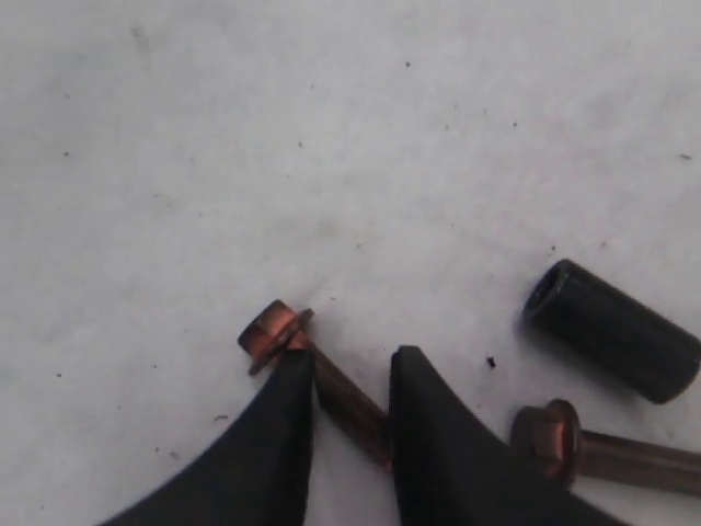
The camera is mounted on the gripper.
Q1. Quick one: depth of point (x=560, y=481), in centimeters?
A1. 11.2 cm

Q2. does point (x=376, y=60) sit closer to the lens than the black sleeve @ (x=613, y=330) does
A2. nope

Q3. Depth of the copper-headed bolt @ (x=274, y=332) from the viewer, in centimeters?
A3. 11.9 cm

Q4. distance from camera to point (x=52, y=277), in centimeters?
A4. 13.3 cm

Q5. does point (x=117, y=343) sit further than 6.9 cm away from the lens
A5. yep

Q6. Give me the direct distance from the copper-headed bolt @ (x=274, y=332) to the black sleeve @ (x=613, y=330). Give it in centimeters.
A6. 7.2 cm

